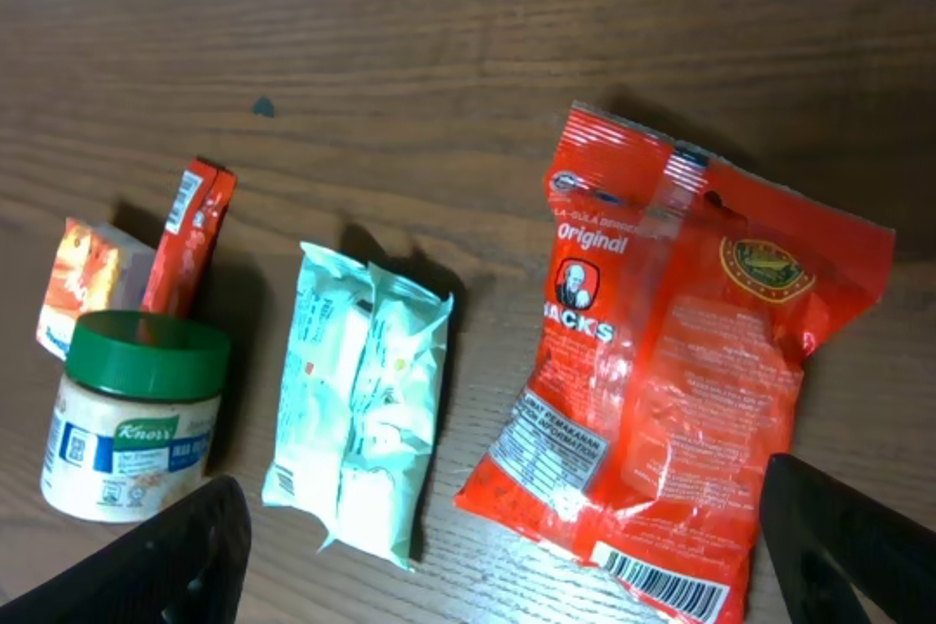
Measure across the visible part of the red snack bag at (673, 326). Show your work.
True size ~ 14.3 cm
Edge pixels: (574, 559), (740, 170)
Size in pixels = sqrt((740 - 574)**2 + (559 - 170)**2) = 423 px
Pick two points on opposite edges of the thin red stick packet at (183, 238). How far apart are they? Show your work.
True size ~ 2.8 cm
Edge pixels: (163, 231), (212, 248)
Size in pixels = sqrt((212 - 163)**2 + (248 - 231)**2) = 52 px
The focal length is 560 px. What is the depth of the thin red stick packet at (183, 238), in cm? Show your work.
Distance from the camera = focal length * true size / size in pixels = 560 * 2.8 / 52 = 30.2 cm
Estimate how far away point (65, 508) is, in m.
0.242
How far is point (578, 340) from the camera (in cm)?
18.6
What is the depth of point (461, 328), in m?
0.242
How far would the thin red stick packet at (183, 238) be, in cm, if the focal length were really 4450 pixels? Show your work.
Distance from the camera = focal length * true size / size in pixels = 4450 * 2.8 / 52 = 239.6 cm
